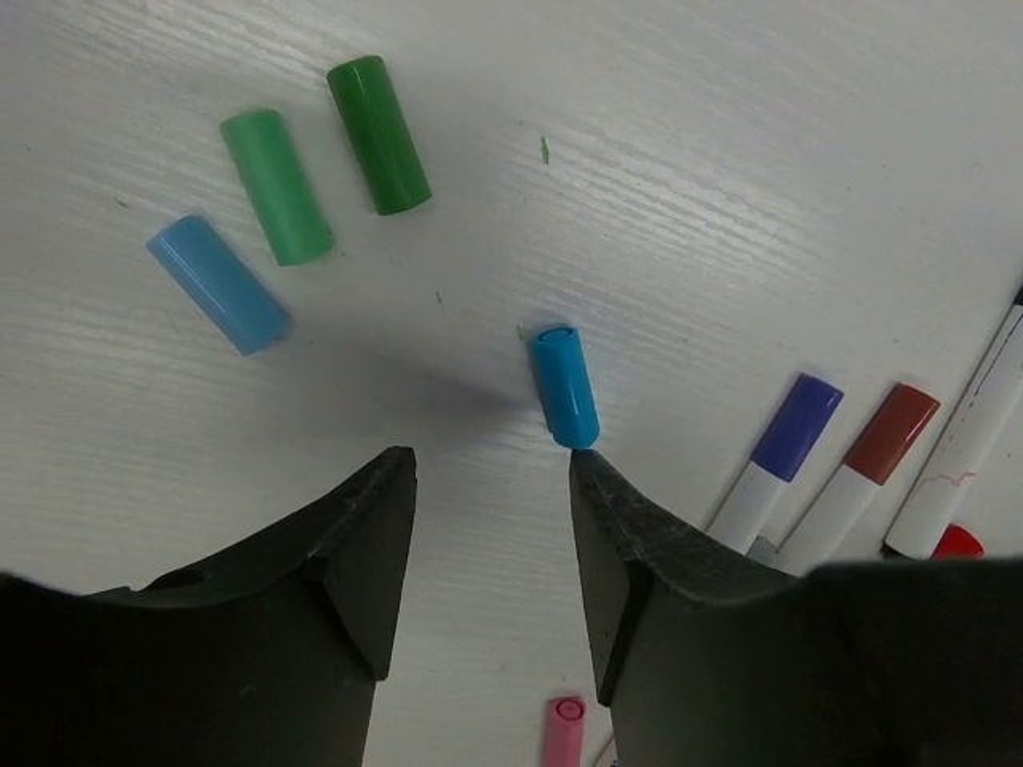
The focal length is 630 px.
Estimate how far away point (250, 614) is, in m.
0.06
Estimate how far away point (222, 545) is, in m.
0.16
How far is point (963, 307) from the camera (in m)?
0.18
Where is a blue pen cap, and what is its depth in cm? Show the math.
Pixel: (560, 366)
Endpoints: (540, 394), (589, 383)
Apparent size = sqrt((589 - 540)^2 + (394 - 383)^2) = 50 px
Real size: about 1.3 cm
Depth = focal length * real size / apparent size = 630 * 1.3 / 50 = 16.4 cm
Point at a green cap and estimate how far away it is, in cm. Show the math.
Pixel: (360, 83)
Endpoints: (351, 146), (407, 124)
Apparent size = sqrt((407 - 351)^2 + (146 - 124)^2) = 60 px
Real size: about 1.2 cm
Depth = focal length * real size / apparent size = 630 * 1.2 / 60 = 12.6 cm
